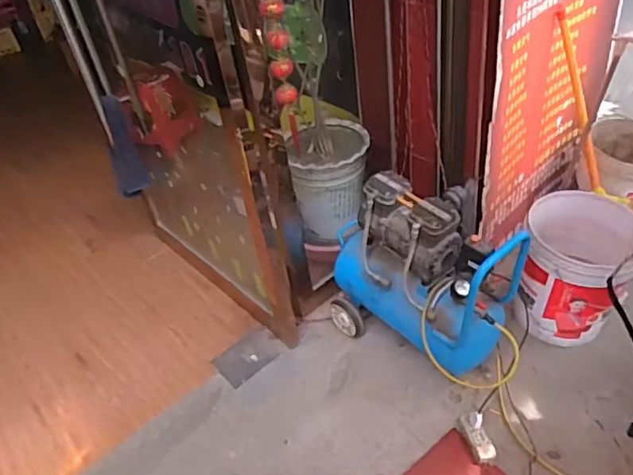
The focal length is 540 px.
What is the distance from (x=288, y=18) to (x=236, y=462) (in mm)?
1175

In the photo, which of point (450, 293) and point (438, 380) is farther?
point (438, 380)

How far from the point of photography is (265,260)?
144.5 cm

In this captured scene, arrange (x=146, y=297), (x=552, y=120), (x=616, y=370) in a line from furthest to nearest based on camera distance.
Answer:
(x=146, y=297)
(x=552, y=120)
(x=616, y=370)

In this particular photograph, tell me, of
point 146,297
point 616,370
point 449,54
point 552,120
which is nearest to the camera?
point 449,54

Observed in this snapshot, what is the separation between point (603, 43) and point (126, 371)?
5.759 ft

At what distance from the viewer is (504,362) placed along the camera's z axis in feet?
4.970

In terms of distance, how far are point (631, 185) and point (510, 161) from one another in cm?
44.0

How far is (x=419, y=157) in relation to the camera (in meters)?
1.657

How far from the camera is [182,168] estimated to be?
5.120 feet

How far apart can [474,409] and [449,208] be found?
1.838 feet

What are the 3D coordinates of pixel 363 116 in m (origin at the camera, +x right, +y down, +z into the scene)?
(0.151, -0.385, 1.701)

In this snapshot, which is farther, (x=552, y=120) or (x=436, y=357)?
(x=552, y=120)

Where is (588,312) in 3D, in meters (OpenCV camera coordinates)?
(0.749, 0.206, 1.457)

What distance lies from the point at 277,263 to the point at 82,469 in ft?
2.393

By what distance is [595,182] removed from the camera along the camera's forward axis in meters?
1.652

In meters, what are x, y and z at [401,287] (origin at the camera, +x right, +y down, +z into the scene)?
(0.230, 0.135, 1.437)

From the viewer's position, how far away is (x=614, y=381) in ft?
4.844

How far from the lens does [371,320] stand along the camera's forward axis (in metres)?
1.689

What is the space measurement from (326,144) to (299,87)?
229mm

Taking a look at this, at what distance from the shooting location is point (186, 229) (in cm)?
184.3

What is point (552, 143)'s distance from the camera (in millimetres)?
1726
